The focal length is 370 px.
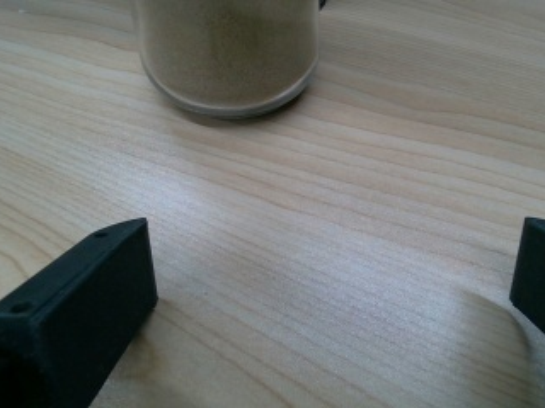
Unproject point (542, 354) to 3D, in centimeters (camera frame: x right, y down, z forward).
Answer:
(7.5, 4.2, 9.7)

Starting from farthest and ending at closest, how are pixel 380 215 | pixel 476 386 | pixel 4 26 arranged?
pixel 4 26
pixel 380 215
pixel 476 386

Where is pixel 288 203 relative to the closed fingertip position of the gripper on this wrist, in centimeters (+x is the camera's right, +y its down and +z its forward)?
(-1.1, -0.7, 1.9)

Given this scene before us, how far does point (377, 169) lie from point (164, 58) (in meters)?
0.091

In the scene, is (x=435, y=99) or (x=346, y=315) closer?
(x=346, y=315)

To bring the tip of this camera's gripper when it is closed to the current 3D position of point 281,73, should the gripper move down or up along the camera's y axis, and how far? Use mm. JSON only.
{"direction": "up", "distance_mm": 59}

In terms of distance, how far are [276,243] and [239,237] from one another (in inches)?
0.49

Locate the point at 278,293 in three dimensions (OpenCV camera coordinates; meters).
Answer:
(0.002, 0.026, 0.110)

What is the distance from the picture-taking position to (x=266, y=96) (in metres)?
0.151

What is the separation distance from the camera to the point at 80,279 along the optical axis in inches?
2.47

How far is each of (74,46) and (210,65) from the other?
0.328 ft

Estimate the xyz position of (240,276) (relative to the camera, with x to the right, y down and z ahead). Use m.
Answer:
(-0.009, 0.022, 0.113)

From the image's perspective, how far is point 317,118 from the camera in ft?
0.523

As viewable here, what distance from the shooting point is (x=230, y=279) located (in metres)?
0.113

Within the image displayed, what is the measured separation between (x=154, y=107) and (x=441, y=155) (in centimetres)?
12.3

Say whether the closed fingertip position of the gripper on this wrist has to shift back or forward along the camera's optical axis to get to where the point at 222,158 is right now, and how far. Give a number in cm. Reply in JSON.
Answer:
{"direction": "forward", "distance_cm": 3.3}

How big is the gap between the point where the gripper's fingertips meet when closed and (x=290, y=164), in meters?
0.039

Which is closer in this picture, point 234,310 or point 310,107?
point 234,310

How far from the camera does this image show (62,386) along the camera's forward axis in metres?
0.058

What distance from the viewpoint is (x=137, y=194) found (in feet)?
0.437

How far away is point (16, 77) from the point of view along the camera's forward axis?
0.177 metres

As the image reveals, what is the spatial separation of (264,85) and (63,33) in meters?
0.129

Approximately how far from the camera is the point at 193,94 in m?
0.149

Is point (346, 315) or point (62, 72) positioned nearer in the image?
point (346, 315)

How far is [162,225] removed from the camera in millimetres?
125

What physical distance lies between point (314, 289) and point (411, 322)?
0.029 metres

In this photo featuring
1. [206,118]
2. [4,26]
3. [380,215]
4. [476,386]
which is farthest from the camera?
[4,26]
